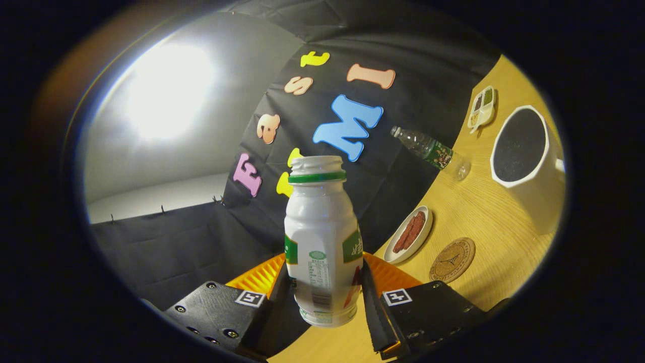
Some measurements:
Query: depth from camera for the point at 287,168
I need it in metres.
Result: Somewhere near 0.963 metres.
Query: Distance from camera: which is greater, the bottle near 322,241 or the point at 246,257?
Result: The point at 246,257 lies farther out.
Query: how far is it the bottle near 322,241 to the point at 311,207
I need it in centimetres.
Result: Roughly 2.3 centimetres.
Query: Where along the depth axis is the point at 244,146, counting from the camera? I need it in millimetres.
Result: 1125 millimetres or so.
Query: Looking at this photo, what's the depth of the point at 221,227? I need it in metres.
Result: Estimated at 0.956 metres.
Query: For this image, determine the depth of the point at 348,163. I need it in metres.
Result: It's roughly 0.803 metres from the lens.
